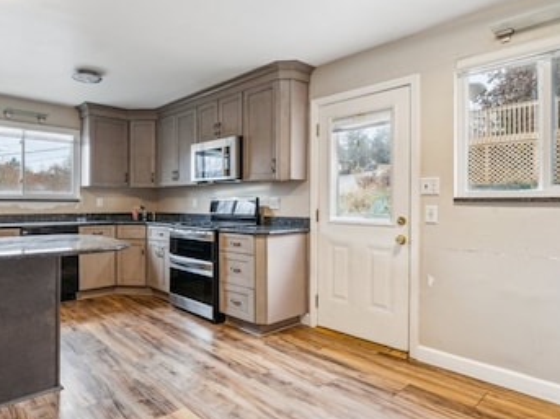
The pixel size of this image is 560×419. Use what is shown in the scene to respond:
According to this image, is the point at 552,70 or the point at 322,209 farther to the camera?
the point at 322,209

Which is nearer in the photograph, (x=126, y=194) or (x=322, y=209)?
(x=322, y=209)

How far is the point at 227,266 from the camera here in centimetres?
365

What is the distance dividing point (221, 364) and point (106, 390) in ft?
2.57

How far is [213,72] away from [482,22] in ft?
6.99

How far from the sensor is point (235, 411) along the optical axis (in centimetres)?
217

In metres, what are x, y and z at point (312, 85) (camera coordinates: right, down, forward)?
(0.25, -1.12, 3.72)

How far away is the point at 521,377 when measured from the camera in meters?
2.67

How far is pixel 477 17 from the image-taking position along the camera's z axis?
2.80 meters

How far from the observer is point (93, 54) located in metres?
3.11

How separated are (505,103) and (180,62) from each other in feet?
7.95

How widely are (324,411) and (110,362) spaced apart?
1447 mm

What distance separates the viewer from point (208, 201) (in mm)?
4783

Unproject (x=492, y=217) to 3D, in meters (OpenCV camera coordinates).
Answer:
(1.28, 0.05, 2.78)

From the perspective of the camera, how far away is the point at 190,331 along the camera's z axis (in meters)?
3.41

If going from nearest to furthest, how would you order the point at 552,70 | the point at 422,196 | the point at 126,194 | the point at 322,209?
the point at 552,70, the point at 422,196, the point at 322,209, the point at 126,194

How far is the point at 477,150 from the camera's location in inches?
112

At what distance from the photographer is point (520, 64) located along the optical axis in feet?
8.82

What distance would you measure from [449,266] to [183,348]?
1976mm

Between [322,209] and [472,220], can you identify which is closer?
[472,220]

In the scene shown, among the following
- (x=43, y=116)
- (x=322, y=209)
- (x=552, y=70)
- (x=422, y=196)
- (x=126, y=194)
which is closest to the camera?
(x=552, y=70)

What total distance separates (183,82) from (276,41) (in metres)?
1.32

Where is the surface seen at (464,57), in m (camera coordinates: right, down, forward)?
(1.16, -1.00, 2.86)
